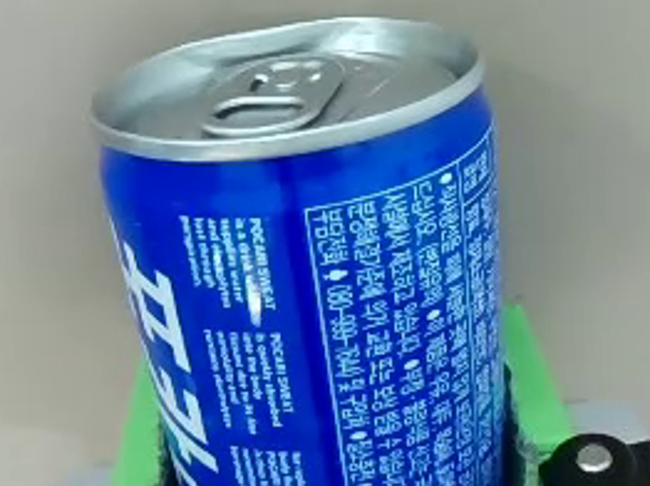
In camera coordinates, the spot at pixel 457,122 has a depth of 100 mm.
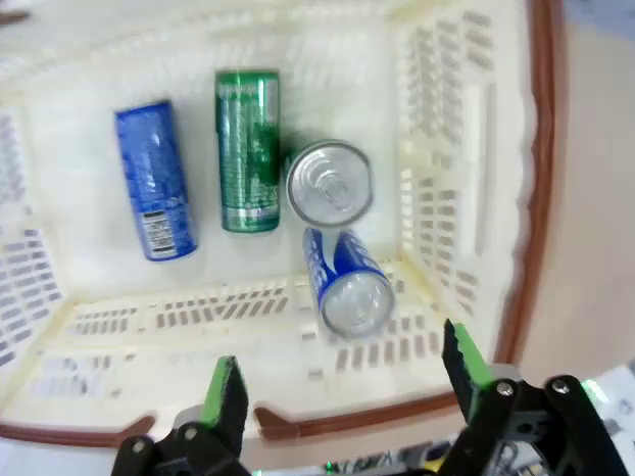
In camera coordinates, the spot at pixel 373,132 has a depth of 323 mm.
